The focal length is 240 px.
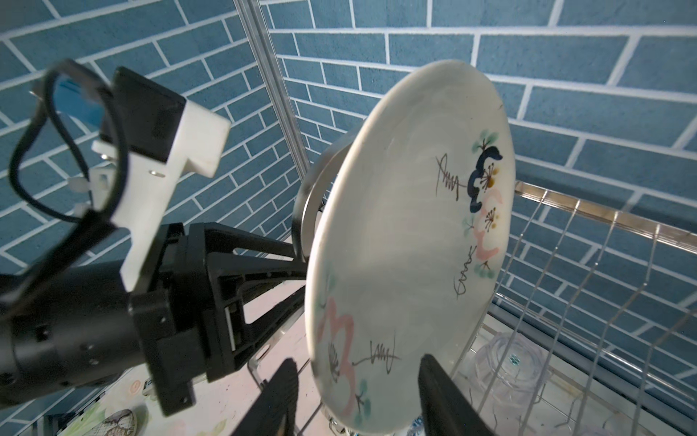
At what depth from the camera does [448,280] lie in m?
0.184

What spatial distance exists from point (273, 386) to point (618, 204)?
37.3 centimetres

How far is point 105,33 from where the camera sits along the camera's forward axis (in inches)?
14.28

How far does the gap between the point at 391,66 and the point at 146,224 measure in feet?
1.176

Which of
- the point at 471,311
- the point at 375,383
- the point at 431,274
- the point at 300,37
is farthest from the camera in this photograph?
the point at 300,37

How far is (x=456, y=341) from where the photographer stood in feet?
0.646

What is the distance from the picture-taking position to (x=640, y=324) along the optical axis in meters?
0.326

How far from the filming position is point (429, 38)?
29.9 cm

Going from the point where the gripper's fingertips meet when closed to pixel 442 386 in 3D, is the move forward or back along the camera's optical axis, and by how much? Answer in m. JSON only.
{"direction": "back", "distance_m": 0.025}

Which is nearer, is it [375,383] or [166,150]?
[166,150]

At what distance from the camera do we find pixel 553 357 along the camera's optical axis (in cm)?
41.9

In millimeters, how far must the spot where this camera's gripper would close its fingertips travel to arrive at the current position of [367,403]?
51

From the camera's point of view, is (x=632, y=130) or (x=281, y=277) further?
(x=632, y=130)

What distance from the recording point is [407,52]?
32.7cm

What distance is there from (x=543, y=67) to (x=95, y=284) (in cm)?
37.5

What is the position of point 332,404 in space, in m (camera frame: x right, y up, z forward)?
(-0.010, -0.071, 0.105)

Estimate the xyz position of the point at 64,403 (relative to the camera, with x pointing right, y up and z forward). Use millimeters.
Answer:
(-593, -332, 500)

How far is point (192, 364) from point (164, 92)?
114 millimetres

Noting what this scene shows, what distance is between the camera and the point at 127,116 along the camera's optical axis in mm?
103

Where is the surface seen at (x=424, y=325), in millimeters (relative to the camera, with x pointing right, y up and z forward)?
(49, -63, 172)

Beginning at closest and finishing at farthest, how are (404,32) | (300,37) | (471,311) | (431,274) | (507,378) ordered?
(431,274) → (471,311) → (404,32) → (507,378) → (300,37)

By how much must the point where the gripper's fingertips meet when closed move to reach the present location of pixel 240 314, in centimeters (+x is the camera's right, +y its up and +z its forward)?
(-6.2, 0.6, 4.1)

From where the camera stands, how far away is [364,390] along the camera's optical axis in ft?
0.423

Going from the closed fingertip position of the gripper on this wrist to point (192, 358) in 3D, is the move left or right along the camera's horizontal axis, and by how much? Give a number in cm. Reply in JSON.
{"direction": "left", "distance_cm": 7.3}

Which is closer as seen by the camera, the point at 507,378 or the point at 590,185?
the point at 590,185

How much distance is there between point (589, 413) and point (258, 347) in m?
0.503

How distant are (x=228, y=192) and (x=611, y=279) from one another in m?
0.704
